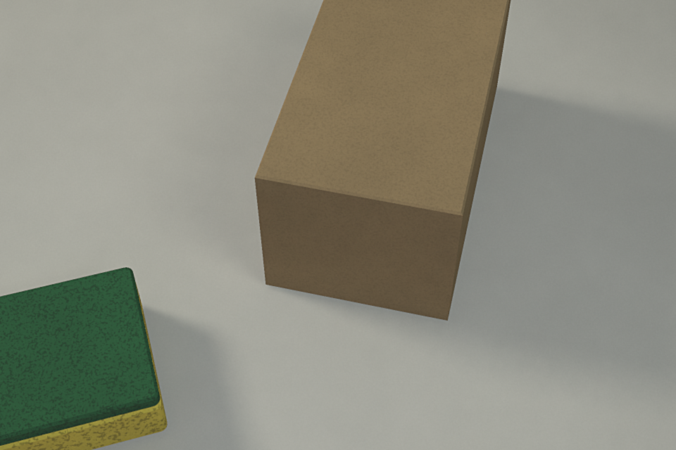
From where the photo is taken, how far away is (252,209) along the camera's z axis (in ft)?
1.46

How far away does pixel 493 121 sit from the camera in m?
0.48

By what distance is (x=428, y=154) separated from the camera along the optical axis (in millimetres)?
374

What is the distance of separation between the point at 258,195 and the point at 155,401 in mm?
81

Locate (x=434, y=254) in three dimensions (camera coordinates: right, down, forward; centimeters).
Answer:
(3.5, 1.1, 37.8)

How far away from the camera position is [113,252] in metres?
0.43

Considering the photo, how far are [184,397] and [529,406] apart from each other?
12.9 centimetres

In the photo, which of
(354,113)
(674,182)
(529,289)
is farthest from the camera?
(674,182)

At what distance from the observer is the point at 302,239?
39.0 centimetres

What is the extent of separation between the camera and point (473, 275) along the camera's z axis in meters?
0.42

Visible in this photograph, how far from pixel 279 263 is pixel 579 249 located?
126 mm

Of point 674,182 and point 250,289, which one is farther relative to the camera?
point 674,182

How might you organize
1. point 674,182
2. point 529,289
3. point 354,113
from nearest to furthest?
point 354,113 < point 529,289 < point 674,182

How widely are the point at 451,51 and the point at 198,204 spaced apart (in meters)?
0.13

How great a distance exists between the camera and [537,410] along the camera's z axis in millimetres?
385

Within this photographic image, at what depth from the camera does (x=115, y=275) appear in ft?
1.29

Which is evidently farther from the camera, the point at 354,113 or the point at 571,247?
the point at 571,247

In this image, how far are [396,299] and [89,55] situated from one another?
20.9 cm

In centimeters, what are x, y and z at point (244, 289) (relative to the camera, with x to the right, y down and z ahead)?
(-3.8, 2.6, 42.0)

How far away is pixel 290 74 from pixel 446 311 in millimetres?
156

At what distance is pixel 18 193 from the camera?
45.2cm

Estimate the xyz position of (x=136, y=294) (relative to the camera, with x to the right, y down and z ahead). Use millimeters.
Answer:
(-75, 26, 387)

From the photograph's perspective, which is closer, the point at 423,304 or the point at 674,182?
the point at 423,304
